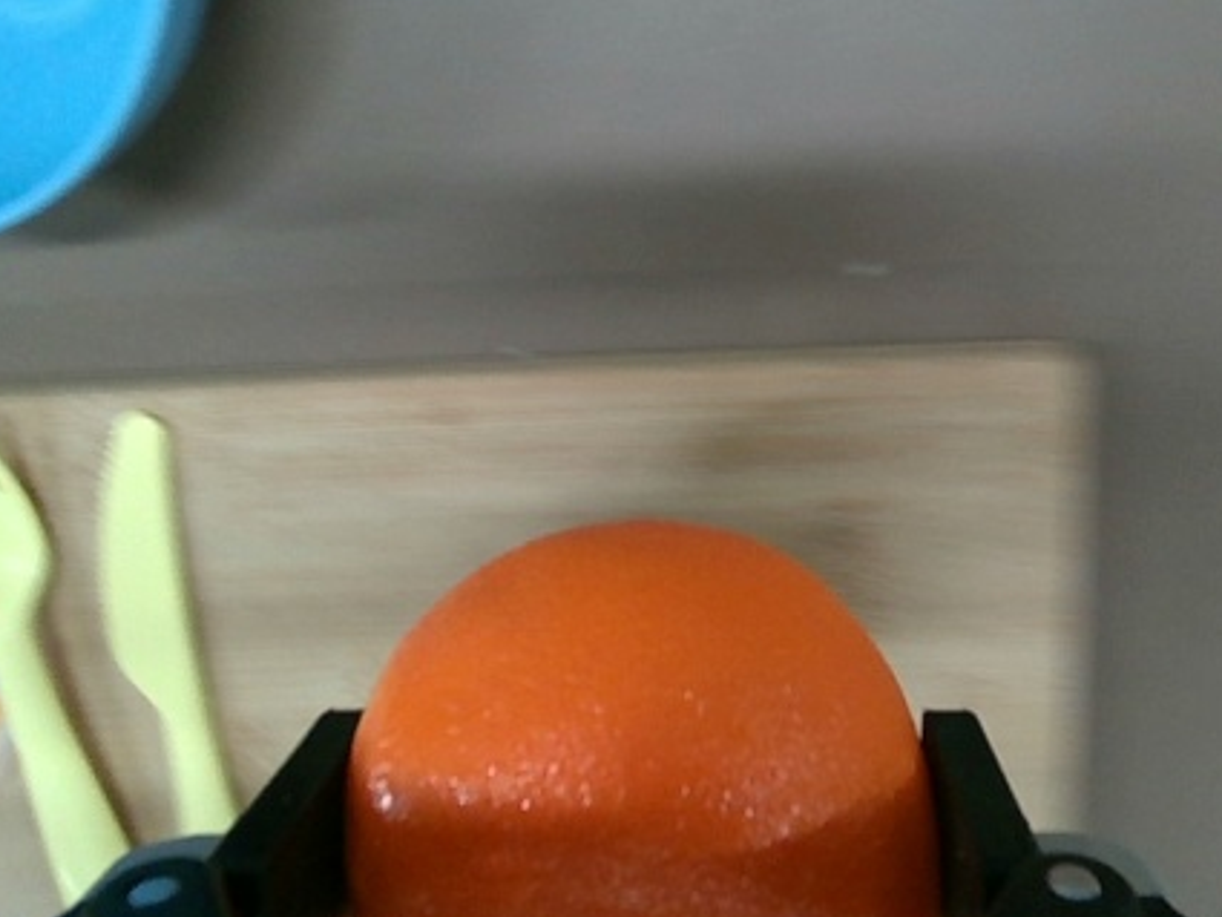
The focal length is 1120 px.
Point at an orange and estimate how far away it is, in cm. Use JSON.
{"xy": [642, 777], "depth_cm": 11.9}
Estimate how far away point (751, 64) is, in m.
0.261
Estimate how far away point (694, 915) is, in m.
0.116
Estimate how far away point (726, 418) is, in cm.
27.0
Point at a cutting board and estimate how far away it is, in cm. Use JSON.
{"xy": [924, 475], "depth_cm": 27.1}
